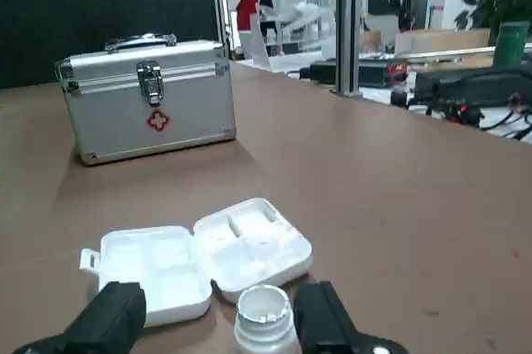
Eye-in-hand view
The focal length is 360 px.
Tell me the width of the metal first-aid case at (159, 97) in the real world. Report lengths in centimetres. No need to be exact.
Maybe 17 cm.
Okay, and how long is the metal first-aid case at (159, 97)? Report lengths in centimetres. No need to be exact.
About 24 cm, I think.
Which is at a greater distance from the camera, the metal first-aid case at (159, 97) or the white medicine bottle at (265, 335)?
My answer is the metal first-aid case.
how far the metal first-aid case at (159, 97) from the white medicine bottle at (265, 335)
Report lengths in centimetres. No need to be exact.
Approximately 43 cm.
